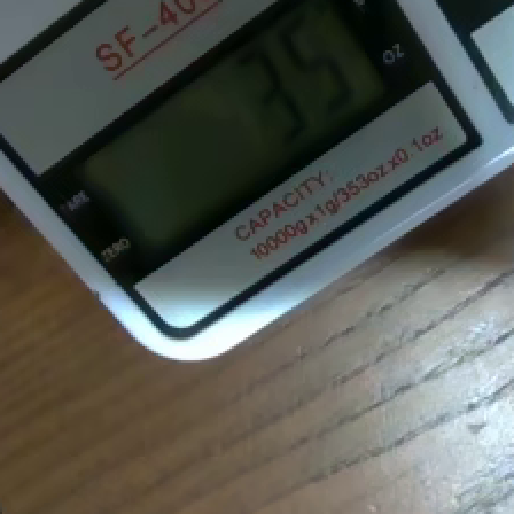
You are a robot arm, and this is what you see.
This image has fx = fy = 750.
the display size along longest axis ... 5 centimetres.
width across the display ... 2 centimetres.
the display depth ... 13 centimetres.
